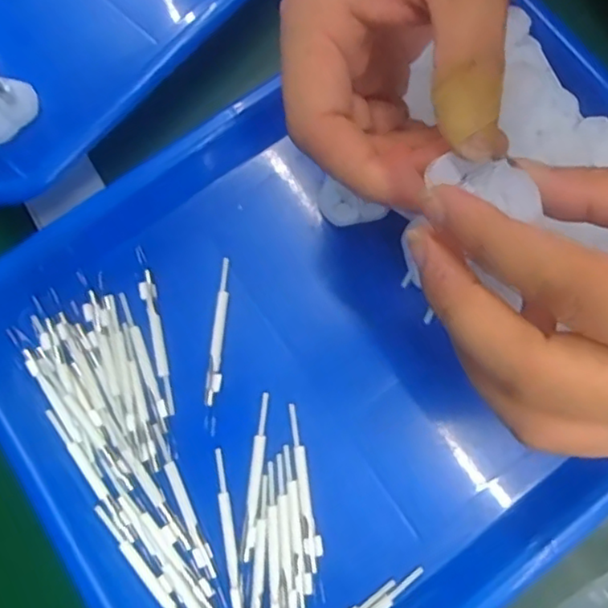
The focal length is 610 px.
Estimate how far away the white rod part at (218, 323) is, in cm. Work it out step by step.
Endpoints: (225, 258), (211, 407)
Actual size ≈ 7.2 cm
Size in pixels = √((225 − 211)² + (407 − 258)²) = 150 px
Depth = focal length × actual size / size in pixels = 610 × 7.2 / 150 = 29.3 cm
